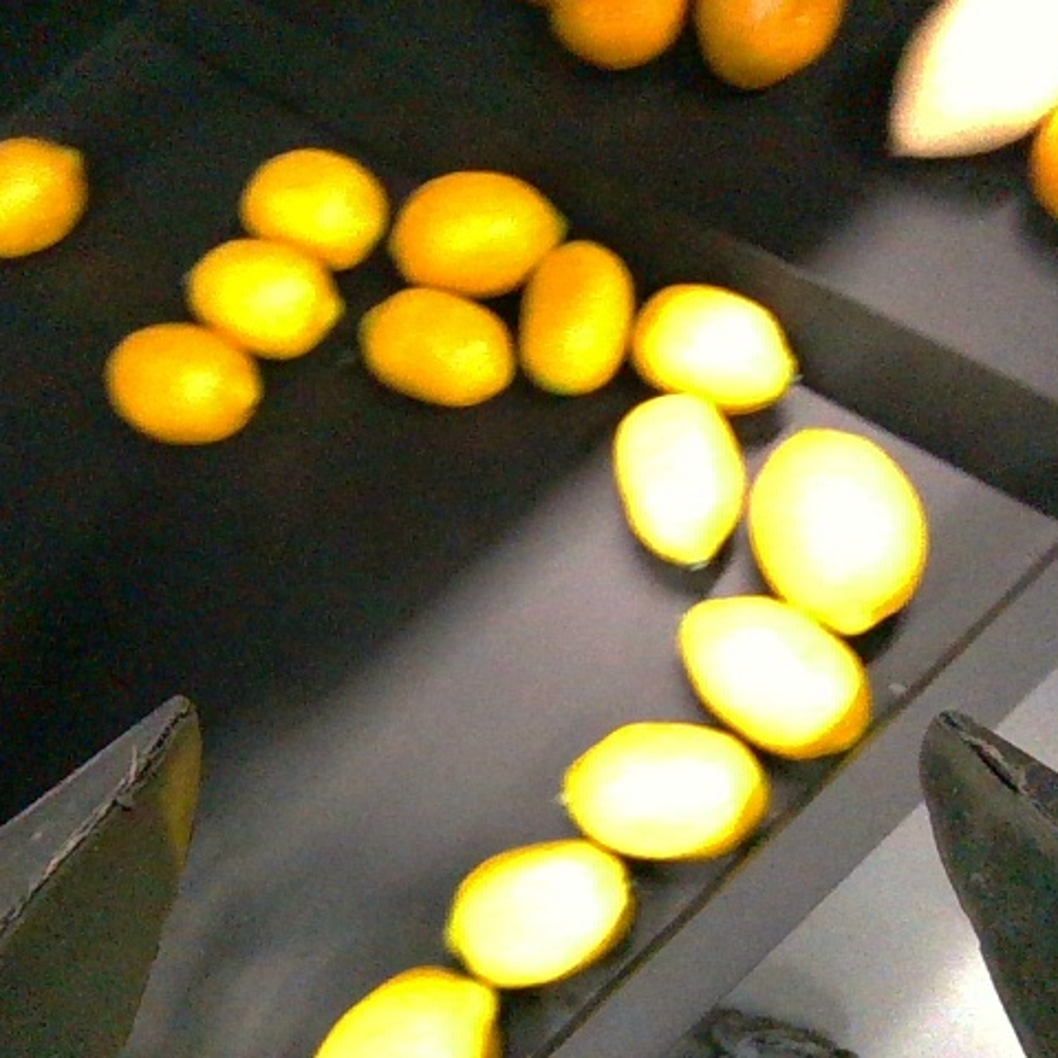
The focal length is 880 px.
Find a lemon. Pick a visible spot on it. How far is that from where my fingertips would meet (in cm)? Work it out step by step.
Where the fingertips would meet: at (556, 737), depth ~ 10.0 cm
Lemon: at (836, 523), depth ~ 34.4 cm
Ahead = object depth - fingertip depth = 34.4 - 10.0 = 24.4 cm
Right of the fingertips ~ 12.9 cm
Down from the fingertips ~ -2.9 cm
Straight-line distance = sqrt(ahead**2 + right**2 + down**2) = sqrt(24.4**2 + 12.9**2 + (-2.9)**2) = 27.8 cm
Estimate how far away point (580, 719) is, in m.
0.393
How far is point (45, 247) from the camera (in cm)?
59.0
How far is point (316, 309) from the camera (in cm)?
49.2
